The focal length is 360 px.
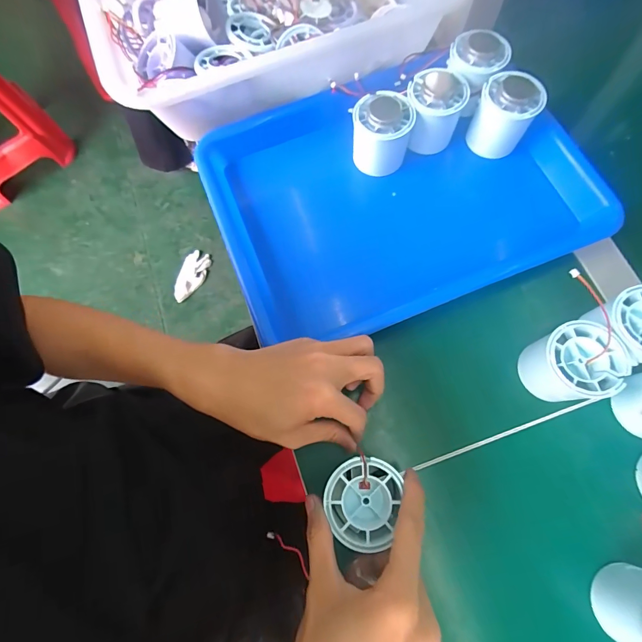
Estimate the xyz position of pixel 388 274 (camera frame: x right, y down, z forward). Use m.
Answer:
(0.096, -0.066, 0.518)

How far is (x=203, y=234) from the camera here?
119.2 centimetres

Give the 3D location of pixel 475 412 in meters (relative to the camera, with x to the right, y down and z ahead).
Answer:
(0.130, 0.077, 0.306)

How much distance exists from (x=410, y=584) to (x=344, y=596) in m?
0.037

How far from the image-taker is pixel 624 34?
0.512m

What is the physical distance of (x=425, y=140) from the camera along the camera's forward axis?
1.176ft

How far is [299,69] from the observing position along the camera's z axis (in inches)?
12.80

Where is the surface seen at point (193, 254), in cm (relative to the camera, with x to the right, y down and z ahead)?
(-40.9, -21.3, 116.8)

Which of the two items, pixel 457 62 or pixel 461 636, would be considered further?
pixel 457 62

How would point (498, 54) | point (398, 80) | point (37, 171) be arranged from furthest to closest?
point (37, 171)
point (398, 80)
point (498, 54)

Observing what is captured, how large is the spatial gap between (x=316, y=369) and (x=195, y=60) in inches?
12.45

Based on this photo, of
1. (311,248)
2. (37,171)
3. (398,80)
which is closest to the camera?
(398,80)

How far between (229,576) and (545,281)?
392 millimetres

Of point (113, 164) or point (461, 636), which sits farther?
point (113, 164)

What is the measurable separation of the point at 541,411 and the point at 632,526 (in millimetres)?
112

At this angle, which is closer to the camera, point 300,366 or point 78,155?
point 300,366

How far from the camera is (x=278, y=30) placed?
0.363 m

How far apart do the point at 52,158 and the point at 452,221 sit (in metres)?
1.352

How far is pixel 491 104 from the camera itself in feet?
1.073

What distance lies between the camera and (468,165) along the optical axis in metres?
0.402

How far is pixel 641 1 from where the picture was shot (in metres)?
0.485

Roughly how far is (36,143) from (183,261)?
59.7 cm

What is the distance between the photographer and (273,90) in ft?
1.133
